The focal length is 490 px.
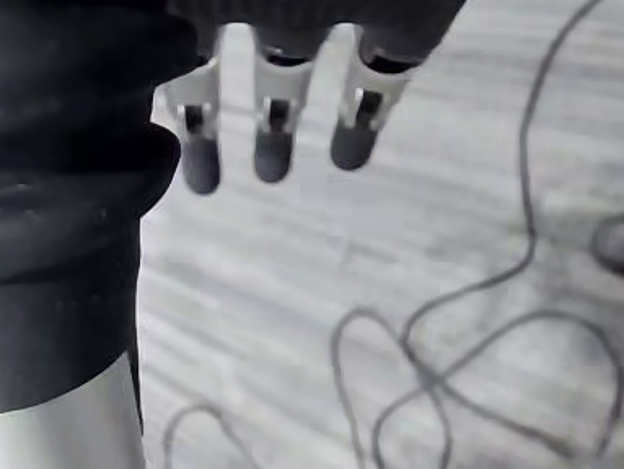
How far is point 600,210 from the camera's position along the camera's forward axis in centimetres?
54.8

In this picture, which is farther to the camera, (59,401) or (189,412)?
(189,412)

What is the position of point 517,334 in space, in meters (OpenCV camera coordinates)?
(0.241, 0.118, 0.586)

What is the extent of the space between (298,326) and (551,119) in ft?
1.403

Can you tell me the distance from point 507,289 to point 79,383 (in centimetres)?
59.1

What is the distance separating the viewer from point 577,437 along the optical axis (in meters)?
0.553

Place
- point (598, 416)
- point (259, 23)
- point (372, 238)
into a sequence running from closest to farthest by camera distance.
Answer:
point (259, 23) → point (598, 416) → point (372, 238)

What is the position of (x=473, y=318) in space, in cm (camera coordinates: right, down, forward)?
(19.8, 10.3, 61.0)

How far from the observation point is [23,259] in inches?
2.10

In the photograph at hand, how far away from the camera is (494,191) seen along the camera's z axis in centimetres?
60.2

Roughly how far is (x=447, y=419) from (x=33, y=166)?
65.4 centimetres

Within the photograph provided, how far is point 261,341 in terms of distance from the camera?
2.542 ft

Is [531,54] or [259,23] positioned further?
[531,54]

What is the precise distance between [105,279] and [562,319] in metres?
0.595

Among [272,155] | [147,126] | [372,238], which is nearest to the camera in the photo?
[147,126]

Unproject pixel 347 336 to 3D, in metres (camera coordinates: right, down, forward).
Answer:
(0.051, 0.145, 0.698)

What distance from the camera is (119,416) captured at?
0.073 meters

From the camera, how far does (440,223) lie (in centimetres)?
63.2

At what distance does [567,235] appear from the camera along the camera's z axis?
56.3 centimetres

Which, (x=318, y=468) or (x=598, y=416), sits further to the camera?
(x=318, y=468)

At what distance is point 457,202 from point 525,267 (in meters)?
0.111

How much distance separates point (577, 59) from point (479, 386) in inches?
15.36

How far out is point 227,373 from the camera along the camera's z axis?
2.660ft
